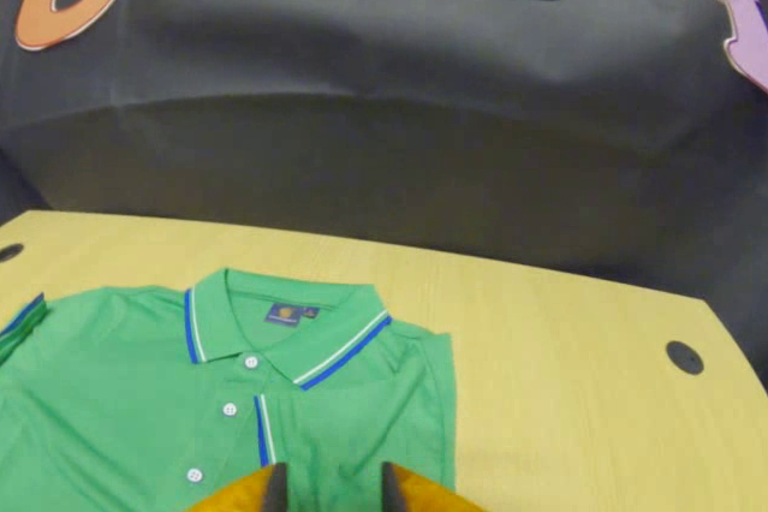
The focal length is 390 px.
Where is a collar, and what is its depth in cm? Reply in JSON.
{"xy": [332, 337], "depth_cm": 30.0}
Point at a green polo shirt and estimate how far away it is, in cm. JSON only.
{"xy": [140, 391], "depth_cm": 23.9}
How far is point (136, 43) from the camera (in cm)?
32.5
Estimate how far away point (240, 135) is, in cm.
38.2
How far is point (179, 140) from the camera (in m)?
0.398
